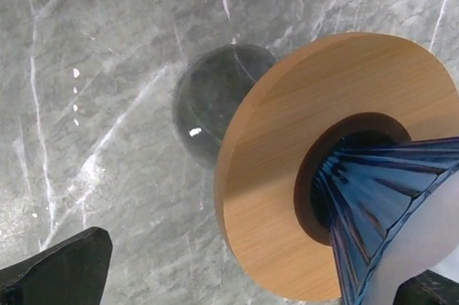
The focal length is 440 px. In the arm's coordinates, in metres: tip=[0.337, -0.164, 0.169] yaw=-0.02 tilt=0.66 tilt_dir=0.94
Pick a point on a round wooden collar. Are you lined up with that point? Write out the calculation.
Round wooden collar: pixel (359, 73)
Spot straight below the gripper: (138, 133)
Offset right in the picture ≈ 0.059 m
Offset up in the picture ≈ 0.051 m
Picture right, in the arm's axes = (cos(yaw), sin(yaw)) = (cos(-0.02), sin(-0.02)) = (1.000, -0.020)
Picture up, in the arm's axes = (-sin(yaw), cos(yaw)) = (0.020, 1.000)
Move = offset right · picture right + offset up · picture up = 0.059 · (1.000, -0.020) + 0.051 · (0.020, 1.000) = (0.060, 0.050) m
Target = tip + move = (0.337, -0.164) + (0.060, 0.050) = (0.397, -0.114) m
Length of the move = √(0.060² + 0.050²) = 0.078 m
Lined up (within 0.02 m)? 0.078 ≥ 0.02, so no
